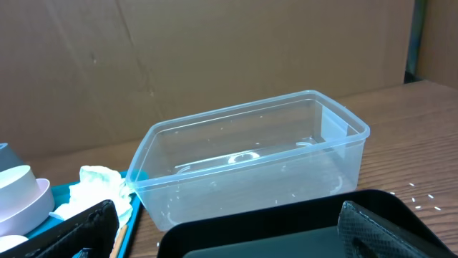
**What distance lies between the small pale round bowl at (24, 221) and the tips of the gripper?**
42.8cm

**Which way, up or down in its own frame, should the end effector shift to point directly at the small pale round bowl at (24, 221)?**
down

